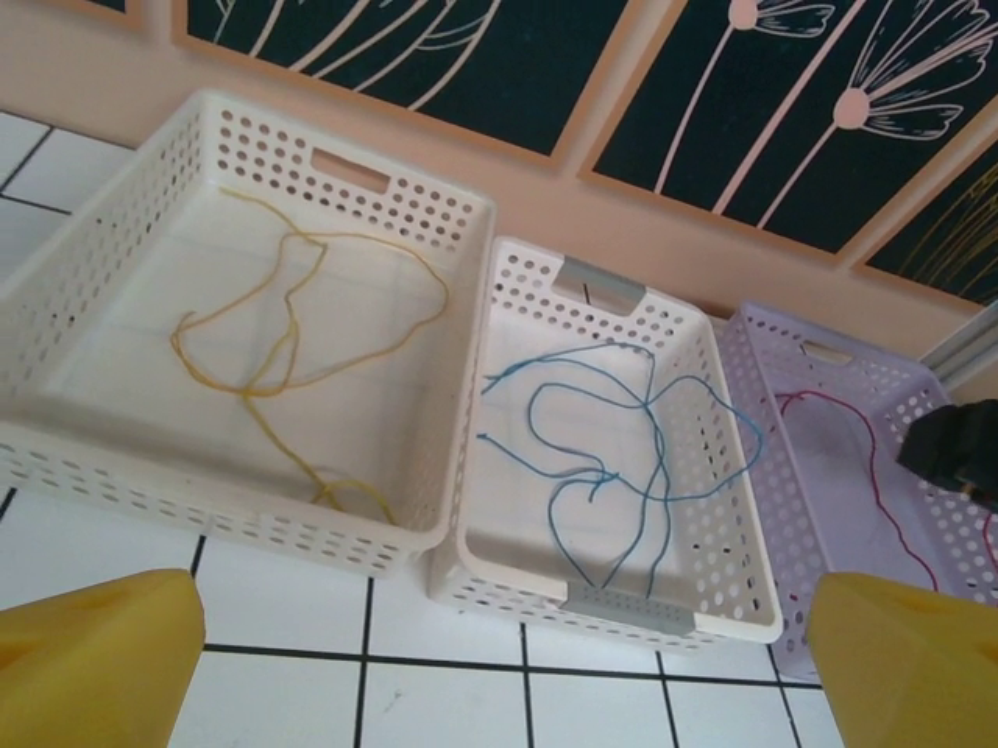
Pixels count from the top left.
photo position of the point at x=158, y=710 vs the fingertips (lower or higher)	Lower.
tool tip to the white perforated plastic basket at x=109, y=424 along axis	25 centimetres.
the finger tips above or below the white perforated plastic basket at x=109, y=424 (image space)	Below.
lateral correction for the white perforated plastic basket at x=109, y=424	Left: 24 centimetres.
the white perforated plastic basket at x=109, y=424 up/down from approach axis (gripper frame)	Down: 12 centimetres.
